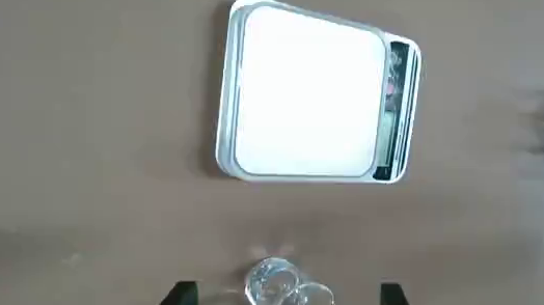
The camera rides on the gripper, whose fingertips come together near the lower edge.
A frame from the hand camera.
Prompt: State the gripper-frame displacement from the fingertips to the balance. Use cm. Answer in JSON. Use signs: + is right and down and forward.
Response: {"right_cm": 0.4, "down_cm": -8.8, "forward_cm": 19.9}

